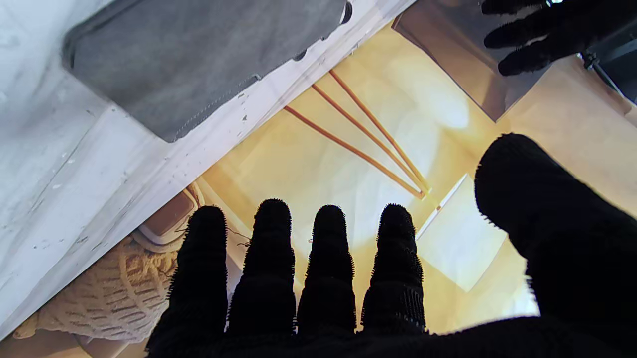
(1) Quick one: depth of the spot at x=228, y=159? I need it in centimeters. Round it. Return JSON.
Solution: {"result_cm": 54}
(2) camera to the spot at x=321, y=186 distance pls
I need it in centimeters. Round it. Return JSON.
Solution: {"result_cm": 55}
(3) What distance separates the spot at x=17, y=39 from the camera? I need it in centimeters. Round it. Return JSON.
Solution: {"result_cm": 12}
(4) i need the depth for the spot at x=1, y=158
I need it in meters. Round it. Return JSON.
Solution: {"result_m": 0.16}
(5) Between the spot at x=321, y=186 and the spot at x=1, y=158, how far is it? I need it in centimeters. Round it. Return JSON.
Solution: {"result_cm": 44}
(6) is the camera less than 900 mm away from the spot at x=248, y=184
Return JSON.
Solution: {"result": true}
